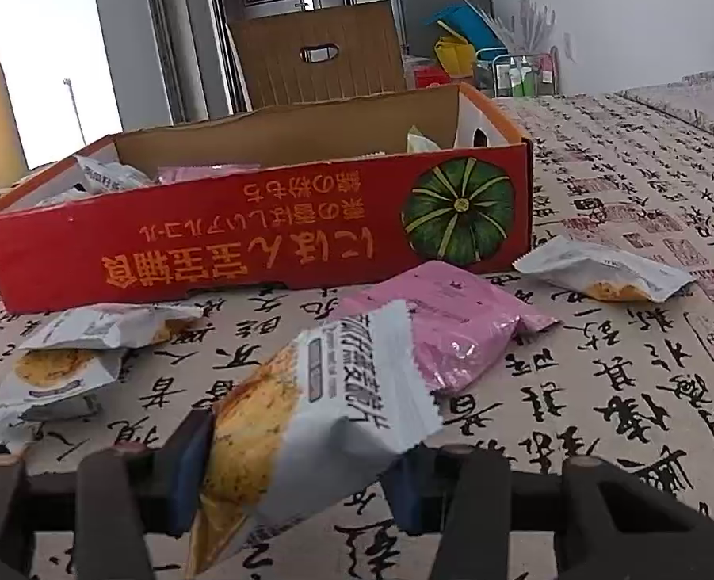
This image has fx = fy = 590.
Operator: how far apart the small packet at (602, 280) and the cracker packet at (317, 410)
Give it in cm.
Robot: 20.2
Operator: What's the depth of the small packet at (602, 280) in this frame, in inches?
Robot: 10.5
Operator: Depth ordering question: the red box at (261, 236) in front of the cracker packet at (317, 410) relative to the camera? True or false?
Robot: False
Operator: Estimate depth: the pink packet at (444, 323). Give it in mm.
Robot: 232
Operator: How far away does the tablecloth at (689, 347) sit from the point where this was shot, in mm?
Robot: 228
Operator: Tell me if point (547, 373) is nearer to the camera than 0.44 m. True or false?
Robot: True
